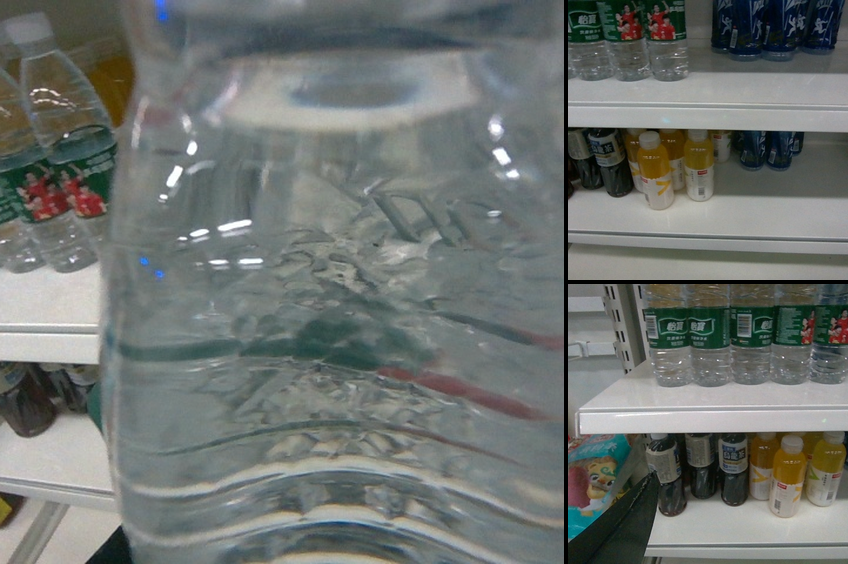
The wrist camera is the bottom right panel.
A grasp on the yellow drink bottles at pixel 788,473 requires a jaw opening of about six centimetres.
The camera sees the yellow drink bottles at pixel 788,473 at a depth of forty-five centimetres.
